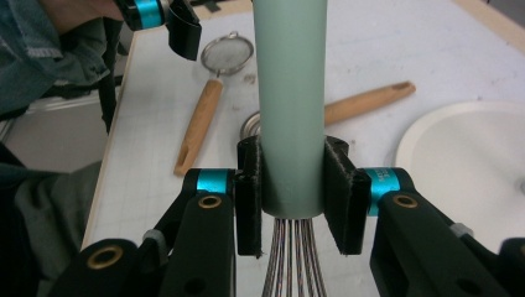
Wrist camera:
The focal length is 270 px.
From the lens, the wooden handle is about 27.9 cm away.
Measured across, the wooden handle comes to 2.1 cm.
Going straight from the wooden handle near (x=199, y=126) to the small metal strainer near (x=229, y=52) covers 16.1 cm.
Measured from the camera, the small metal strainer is 38.8 cm away.
